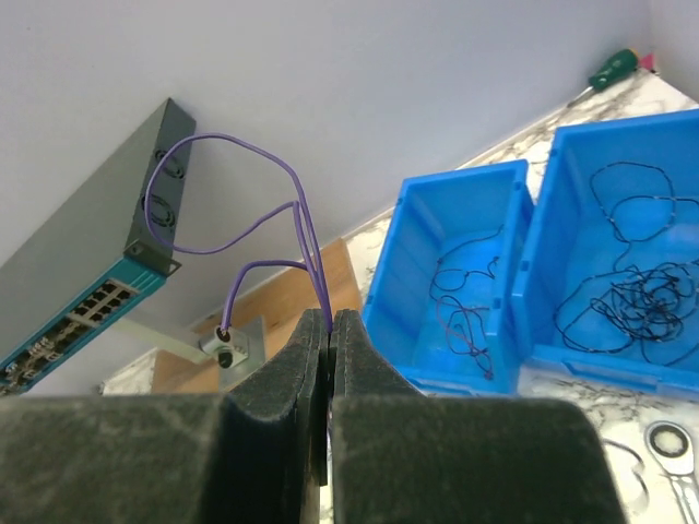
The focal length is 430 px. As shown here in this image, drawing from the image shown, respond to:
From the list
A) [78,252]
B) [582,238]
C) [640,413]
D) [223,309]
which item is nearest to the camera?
[640,413]

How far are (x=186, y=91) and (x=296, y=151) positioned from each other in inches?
6.34

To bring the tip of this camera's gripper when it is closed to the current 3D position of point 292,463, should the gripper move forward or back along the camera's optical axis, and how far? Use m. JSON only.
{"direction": "back", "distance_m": 0.095}

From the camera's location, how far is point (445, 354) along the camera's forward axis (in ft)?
1.663

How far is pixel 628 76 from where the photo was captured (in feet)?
1.892

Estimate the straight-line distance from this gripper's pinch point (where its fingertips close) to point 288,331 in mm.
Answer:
524

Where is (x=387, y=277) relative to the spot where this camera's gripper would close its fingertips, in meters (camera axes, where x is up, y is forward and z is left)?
(0.004, 0.339, -0.046)

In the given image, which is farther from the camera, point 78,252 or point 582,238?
point 582,238

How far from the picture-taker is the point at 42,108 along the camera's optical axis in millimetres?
523

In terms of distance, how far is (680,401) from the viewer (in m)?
0.366

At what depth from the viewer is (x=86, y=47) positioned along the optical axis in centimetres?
48.2

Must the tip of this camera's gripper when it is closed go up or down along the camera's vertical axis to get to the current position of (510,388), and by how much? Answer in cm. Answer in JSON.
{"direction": "down", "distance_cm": 9.5}

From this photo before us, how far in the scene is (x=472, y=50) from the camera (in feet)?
1.788

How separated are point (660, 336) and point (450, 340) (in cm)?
20.7

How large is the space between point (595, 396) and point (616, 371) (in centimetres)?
5.7

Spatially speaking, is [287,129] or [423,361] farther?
[287,129]

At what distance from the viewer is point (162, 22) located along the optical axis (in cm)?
47.2

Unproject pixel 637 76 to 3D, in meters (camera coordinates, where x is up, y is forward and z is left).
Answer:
(0.252, 0.570, -0.383)

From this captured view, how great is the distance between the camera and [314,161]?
62.7 centimetres

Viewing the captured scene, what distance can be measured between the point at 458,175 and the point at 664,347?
266mm

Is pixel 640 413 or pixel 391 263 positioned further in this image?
pixel 391 263

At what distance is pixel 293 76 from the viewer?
21.14 inches

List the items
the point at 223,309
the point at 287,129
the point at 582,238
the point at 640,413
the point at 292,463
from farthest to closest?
the point at 223,309, the point at 287,129, the point at 582,238, the point at 640,413, the point at 292,463

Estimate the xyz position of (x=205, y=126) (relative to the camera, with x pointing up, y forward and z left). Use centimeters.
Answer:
(18.3, 56.6, 19.4)

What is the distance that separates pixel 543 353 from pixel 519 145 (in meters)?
0.347

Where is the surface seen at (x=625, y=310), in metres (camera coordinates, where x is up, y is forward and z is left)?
(-0.046, 0.421, -0.271)

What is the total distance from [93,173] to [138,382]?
43.6cm
